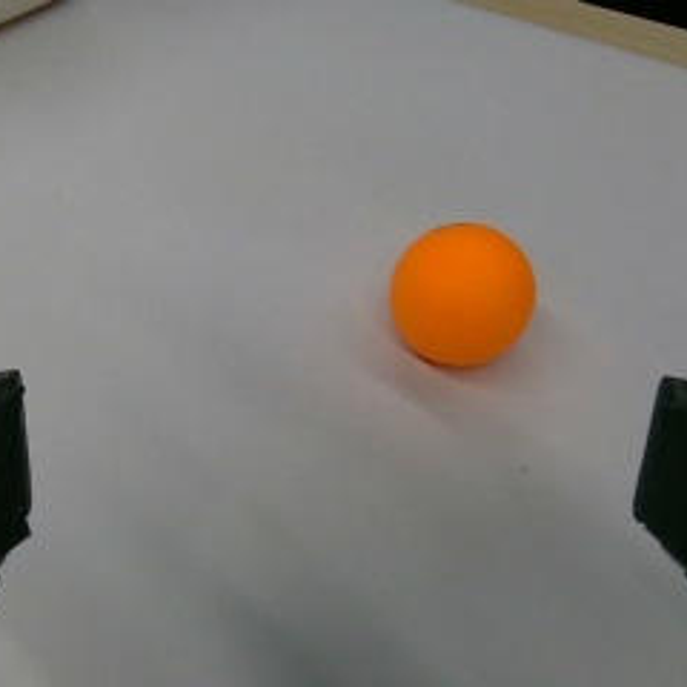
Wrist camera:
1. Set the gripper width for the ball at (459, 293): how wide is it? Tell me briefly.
3.9 cm wide.
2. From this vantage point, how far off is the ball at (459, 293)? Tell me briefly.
16.5 cm.
